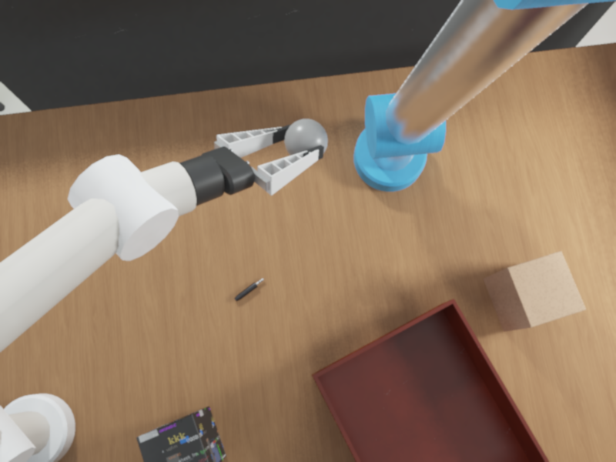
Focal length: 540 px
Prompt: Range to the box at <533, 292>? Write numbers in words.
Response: Seventy-three centimetres.

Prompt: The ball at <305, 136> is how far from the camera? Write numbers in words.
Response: Sixty-eight centimetres.

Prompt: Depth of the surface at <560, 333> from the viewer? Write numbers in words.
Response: Eighty-two centimetres.

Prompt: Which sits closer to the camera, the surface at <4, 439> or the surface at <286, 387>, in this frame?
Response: The surface at <4, 439>.

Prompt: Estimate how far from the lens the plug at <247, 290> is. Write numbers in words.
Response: Eighty-one centimetres.

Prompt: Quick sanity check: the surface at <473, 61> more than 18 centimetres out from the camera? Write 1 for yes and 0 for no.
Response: 1

